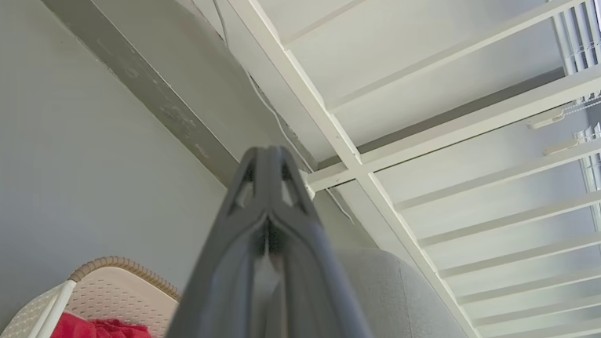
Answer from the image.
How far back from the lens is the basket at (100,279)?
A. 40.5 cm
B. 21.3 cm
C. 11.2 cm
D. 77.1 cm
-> A.
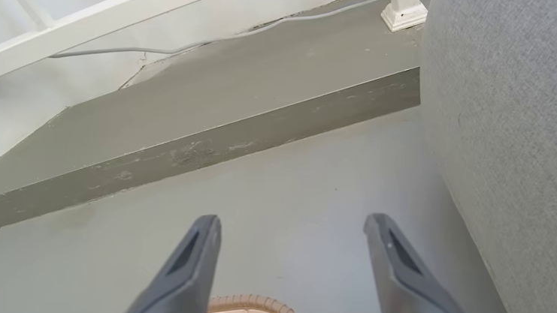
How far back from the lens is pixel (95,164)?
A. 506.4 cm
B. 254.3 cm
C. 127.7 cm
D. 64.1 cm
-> D.
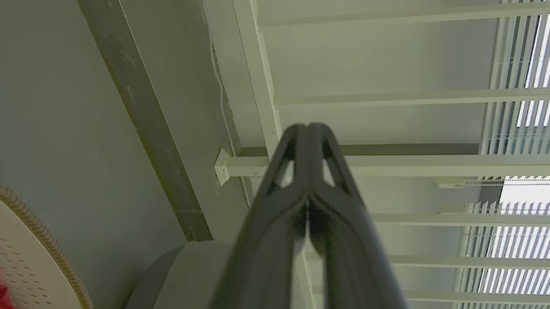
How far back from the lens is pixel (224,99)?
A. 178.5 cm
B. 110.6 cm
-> B.
